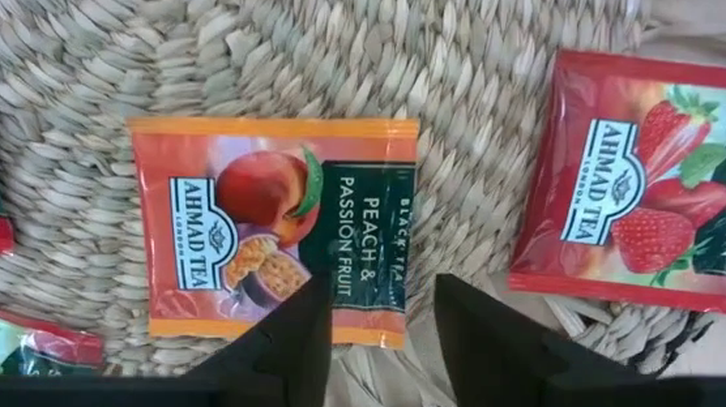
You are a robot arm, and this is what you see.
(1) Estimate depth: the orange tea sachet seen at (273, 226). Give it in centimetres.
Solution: 11.9 centimetres
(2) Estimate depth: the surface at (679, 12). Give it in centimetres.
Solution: 11.0 centimetres
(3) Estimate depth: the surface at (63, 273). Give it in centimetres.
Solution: 12.9 centimetres
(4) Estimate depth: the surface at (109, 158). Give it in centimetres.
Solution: 12.3 centimetres
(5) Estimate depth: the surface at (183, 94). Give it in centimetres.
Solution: 11.8 centimetres
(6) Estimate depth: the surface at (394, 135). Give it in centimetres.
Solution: 11.7 centimetres
